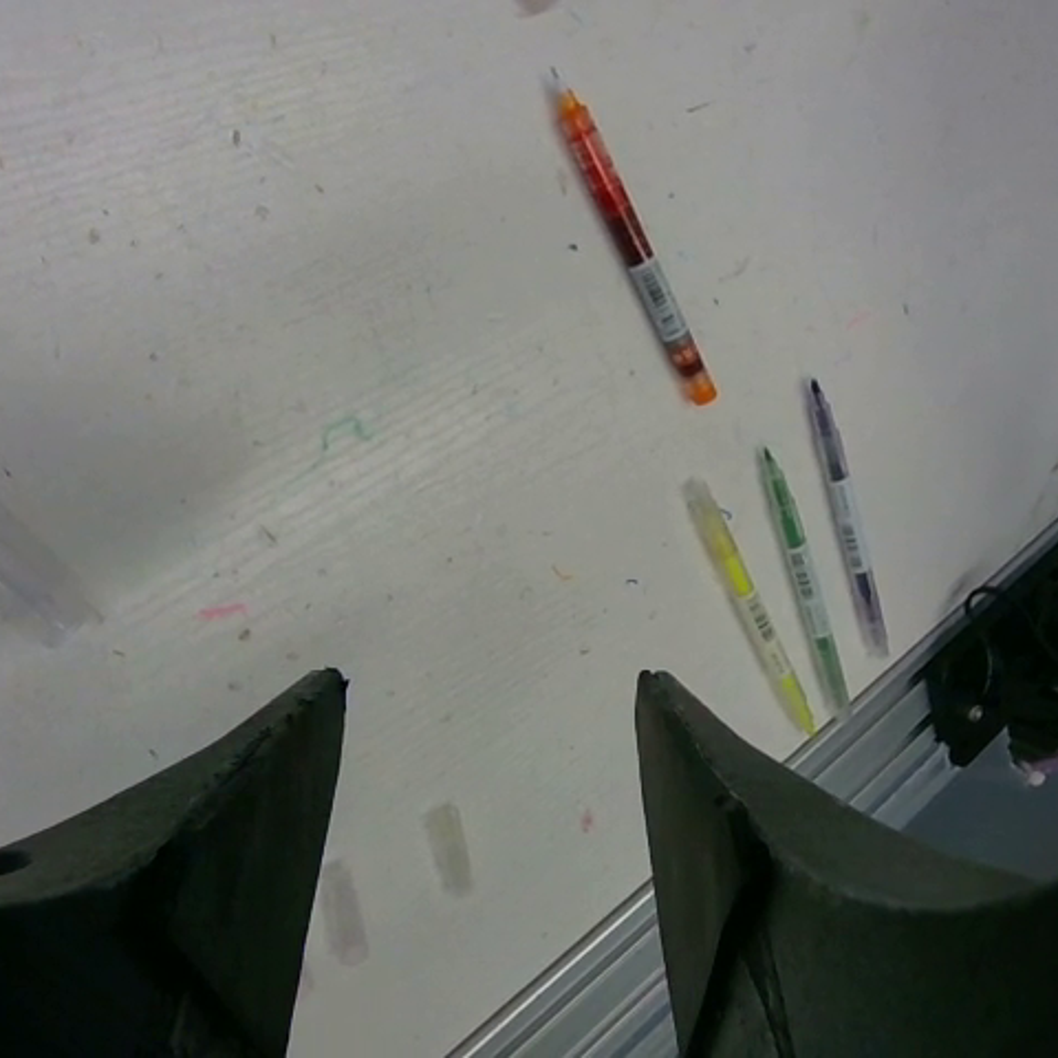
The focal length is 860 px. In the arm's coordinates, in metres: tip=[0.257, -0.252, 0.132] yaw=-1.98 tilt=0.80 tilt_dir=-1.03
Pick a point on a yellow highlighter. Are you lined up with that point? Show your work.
Yellow highlighter: at (704, 508)
Spot straight below the gripper: (298, 540)
Error right in the picture ≈ 0.155 m
Error up in the picture ≈ -0.005 m (as if seen from straight overhead; perspective puts the point's pixel above the landing spot)
Picture right, in the arm's axes = (cos(yaw), sin(yaw)) = (cos(-1.98), sin(-1.98)) = (-0.398, -0.917)
Picture up, in the arm's axes = (-sin(yaw), cos(yaw)) = (0.917, -0.398)
Move = error right · picture right + error up · picture up = 0.155 · (-0.398, -0.917) + (-0.005) · (0.917, -0.398) = (-0.066, -0.140) m
New position = tip + move = (0.257, -0.252) + (-0.066, -0.140) = (0.191, -0.392) m
Length of the move = √((-0.066)² + (-0.140)²) = 0.155 m
Lined up (within 0.02 m)? 0.155 ≥ 0.02, so no
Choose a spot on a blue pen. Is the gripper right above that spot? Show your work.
Blue pen: at (827, 435)
Spot straight below the gripper: (298, 540)
Error right in the picture ≈ 0.222 m
Error up in the picture ≈ 0.020 m
Picture right, in the arm's axes = (cos(yaw), sin(yaw)) = (cos(-1.98), sin(-1.98)) = (-0.398, -0.917)
Picture up, in the arm's axes = (-sin(yaw), cos(yaw)) = (0.917, -0.398)
Move = error right · picture right + error up · picture up = 0.222 · (-0.398, -0.917) + 0.020 · (0.917, -0.398) = (-0.070, -0.212) m
New position = tip + move = (0.257, -0.252) + (-0.070, -0.212) = (0.187, -0.464) m
Length of the move = √((-0.070)² + (-0.212)²) = 0.223 m
Lined up (within 0.02 m)? 0.223 ≥ 0.02, so no
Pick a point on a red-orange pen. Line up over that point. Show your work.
Red-orange pen: at (587, 144)
Spot straight below the gripper: (298, 540)
Error right in the picture ≈ 0.095 m
Error up in the picture ≈ 0.118 m
Picture right, in the arm's axes = (cos(yaw), sin(yaw)) = (cos(-1.98), sin(-1.98)) = (-0.398, -0.917)
Picture up, in the arm's axes = (-sin(yaw), cos(yaw)) = (0.917, -0.398)
Move = error right · picture right + error up · picture up = 0.095 · (-0.398, -0.917) + 0.118 · (0.917, -0.398) = (0.070, -0.134) m
New position = tip + move = (0.257, -0.252) + (0.070, -0.134) = (0.327, -0.386) m
Length of the move = √(0.070² + (-0.134)²) = 0.151 m
Lined up before moving (within 0.02 m)? 0.151 ≥ 0.02, so no
